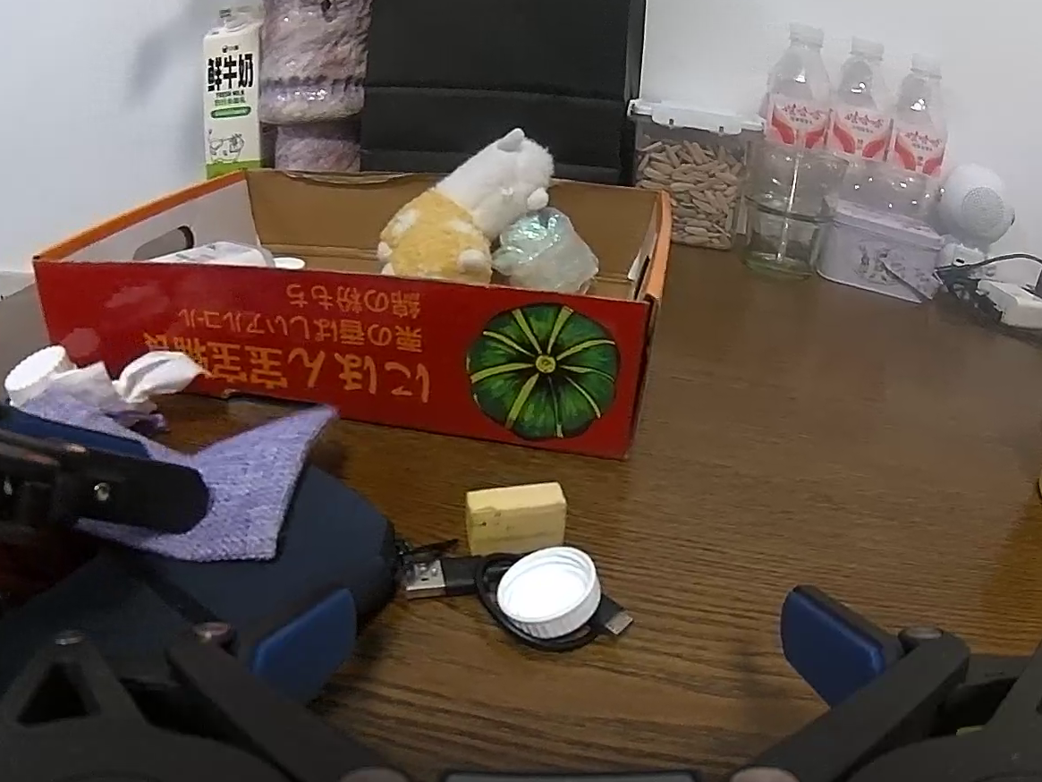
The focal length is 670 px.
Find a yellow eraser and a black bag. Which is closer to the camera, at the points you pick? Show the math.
Yellow eraser: pixel (518, 514), depth ≈ 21.0 cm
Black bag: pixel (509, 27), depth ≈ 50.8 cm
Comparison: 21.0 < 50.8
Answer: yellow eraser
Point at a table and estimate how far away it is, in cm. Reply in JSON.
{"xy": [793, 483], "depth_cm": 27.2}
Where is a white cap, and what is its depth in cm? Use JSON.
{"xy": [549, 591], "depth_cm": 18.9}
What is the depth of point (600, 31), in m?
0.49
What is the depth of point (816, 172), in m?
0.54
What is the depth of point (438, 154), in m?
0.57
